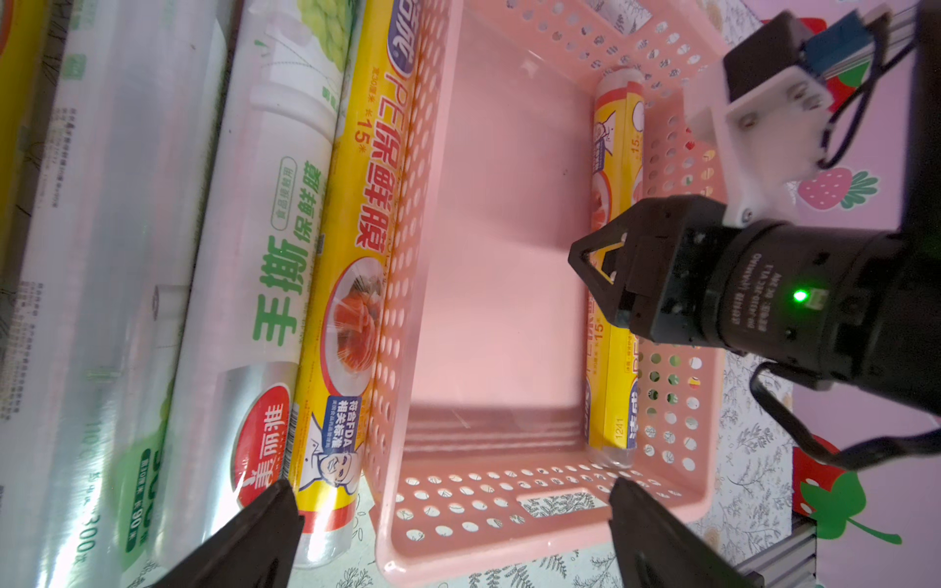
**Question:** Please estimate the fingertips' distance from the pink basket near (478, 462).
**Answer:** 15.3 centimeters from the fingertips.

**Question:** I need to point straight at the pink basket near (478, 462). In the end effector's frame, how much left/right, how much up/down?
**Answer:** It's 1.3 centimeters right and 11.5 centimeters down.

